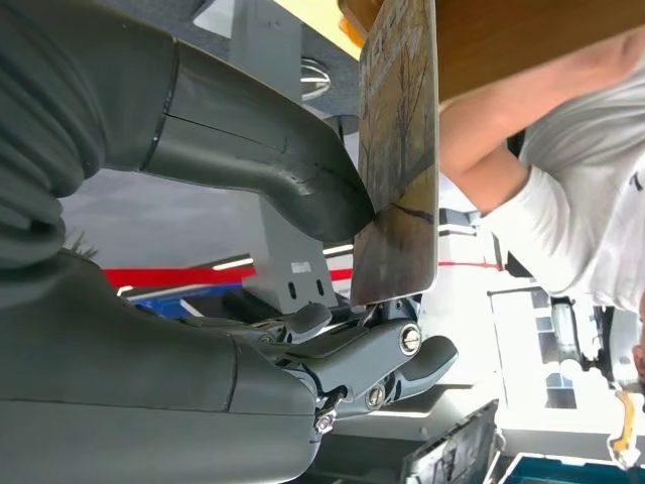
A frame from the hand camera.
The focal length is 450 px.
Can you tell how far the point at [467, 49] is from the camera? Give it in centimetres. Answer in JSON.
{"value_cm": 17.7}
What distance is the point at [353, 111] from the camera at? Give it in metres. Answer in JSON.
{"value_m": 2.232}
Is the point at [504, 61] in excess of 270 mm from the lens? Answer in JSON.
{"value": false}
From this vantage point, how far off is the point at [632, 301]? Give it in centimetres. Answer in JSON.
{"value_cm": 65.4}
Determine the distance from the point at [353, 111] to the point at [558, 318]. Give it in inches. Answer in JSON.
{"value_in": 53.1}
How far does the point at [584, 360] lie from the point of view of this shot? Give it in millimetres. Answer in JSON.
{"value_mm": 1436}
